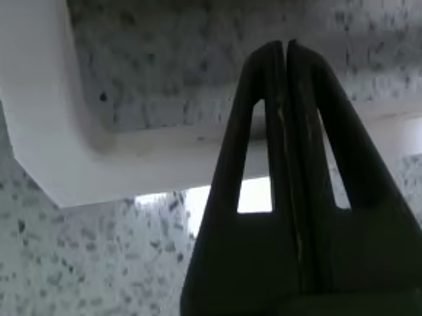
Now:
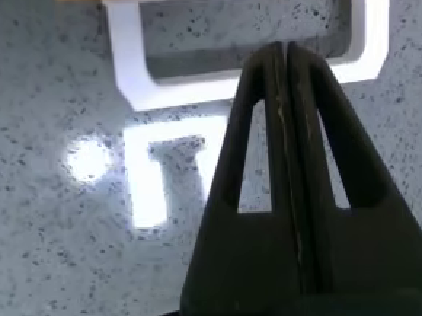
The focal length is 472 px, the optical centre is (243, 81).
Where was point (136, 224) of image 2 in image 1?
out of view
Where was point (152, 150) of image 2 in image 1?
out of view
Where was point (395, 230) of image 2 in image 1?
on the gripper
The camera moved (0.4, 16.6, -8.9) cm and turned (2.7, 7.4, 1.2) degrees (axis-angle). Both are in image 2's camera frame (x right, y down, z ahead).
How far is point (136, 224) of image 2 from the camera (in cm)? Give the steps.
Match in image 1: out of view, so can't triangulate
Depth by eye: about 26.7 cm
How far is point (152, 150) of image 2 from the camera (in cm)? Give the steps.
Match in image 1: out of view, so can't triangulate
Depth by eye: about 26.3 cm
